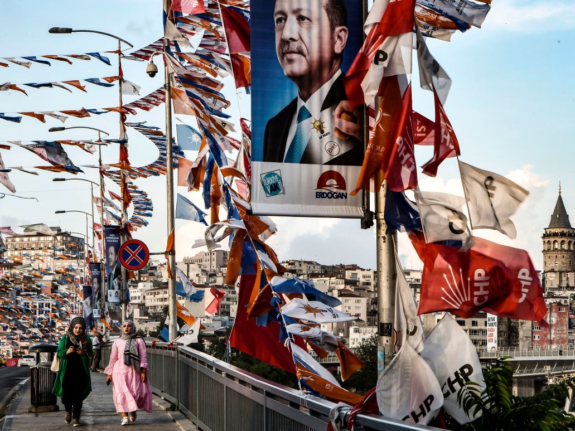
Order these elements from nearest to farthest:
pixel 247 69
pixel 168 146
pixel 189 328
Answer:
pixel 247 69
pixel 189 328
pixel 168 146

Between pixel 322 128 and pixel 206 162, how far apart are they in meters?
7.66

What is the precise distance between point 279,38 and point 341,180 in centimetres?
161

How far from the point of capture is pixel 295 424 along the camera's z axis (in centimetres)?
795

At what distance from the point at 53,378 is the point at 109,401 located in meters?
2.37

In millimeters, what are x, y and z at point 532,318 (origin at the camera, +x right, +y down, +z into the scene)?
(1731, 725, 7075)

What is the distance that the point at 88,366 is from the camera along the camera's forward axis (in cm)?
1448

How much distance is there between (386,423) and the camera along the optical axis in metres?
5.84

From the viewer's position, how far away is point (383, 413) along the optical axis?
708 centimetres

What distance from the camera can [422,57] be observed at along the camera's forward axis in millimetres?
8462

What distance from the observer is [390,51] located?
850 centimetres

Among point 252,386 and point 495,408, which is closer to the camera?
point 495,408

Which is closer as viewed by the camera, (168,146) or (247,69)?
(247,69)

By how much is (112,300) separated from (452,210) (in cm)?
2731

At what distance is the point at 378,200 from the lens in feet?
28.8

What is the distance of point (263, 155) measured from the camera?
33.1 feet

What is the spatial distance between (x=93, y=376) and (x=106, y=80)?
38.1ft

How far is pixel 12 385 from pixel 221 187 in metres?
18.0

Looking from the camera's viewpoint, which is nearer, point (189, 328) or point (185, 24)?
point (185, 24)

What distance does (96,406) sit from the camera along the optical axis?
57.0 ft

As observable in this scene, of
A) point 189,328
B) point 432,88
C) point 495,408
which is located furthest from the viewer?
point 189,328

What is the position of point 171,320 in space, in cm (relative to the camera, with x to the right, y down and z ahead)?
(-276, 251, 2391)

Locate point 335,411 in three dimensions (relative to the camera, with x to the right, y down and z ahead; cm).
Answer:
(32, 131, 671)
